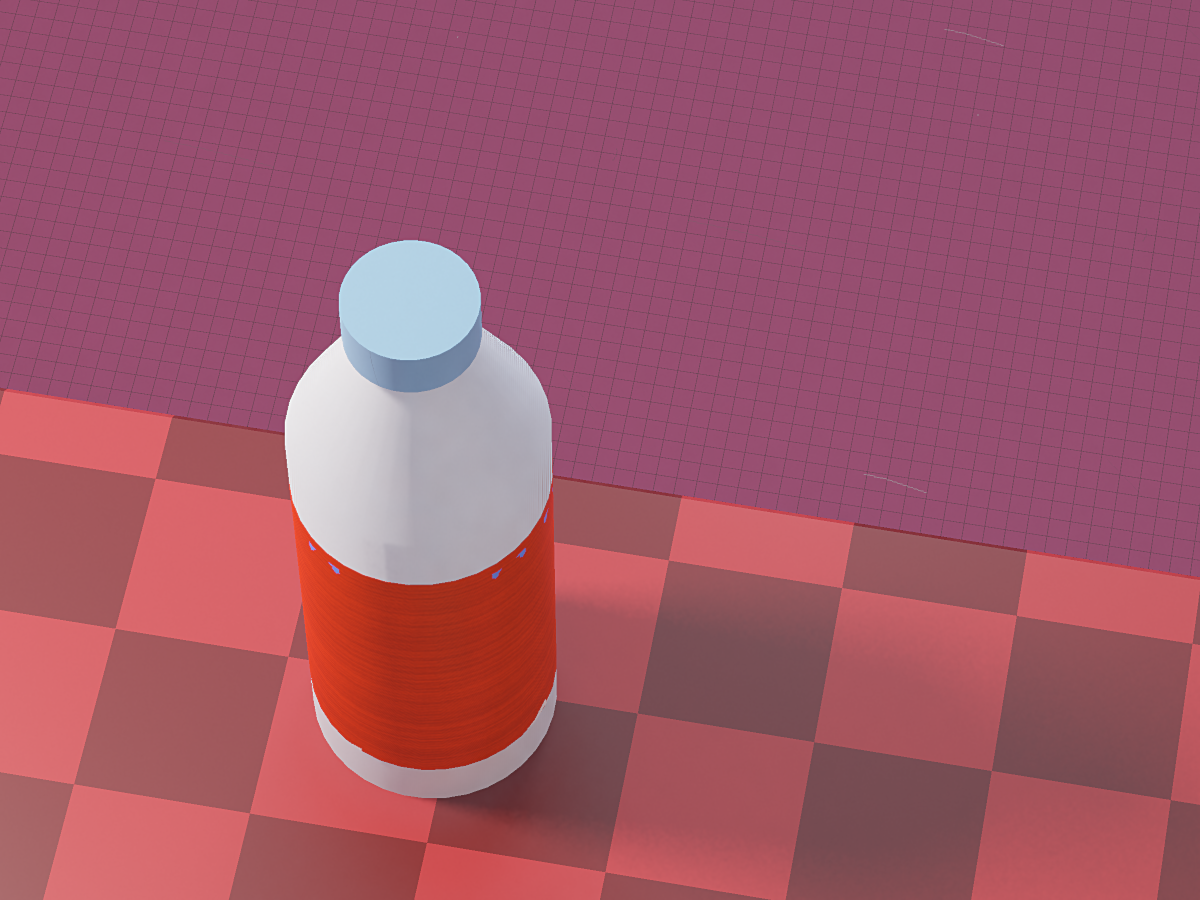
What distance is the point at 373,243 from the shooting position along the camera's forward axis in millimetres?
2317

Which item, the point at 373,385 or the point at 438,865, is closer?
the point at 373,385

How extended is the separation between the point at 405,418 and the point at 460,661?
0.087m

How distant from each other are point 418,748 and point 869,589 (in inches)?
4.93

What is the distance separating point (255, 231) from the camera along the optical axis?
7.615 feet

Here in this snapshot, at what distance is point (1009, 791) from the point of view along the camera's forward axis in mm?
1169

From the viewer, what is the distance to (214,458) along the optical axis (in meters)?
1.217

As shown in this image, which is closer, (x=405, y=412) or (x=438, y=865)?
(x=405, y=412)

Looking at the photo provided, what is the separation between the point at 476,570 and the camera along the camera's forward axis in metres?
1.079

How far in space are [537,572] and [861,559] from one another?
12.4 centimetres

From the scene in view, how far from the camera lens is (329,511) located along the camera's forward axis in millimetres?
1066

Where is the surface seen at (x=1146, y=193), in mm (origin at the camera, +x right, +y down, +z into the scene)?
(260, -122, 2331)

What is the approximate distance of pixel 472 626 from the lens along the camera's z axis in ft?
3.608

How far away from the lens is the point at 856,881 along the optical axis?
115.7 cm

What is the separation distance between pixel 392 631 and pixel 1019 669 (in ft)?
0.566

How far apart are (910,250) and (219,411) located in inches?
13.20

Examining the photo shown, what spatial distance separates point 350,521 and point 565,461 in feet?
3.912

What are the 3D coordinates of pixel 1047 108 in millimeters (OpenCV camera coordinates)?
(215, -164, 2356)

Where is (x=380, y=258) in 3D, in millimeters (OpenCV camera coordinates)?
(-47, -41, 1038)

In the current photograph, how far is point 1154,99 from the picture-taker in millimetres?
2359
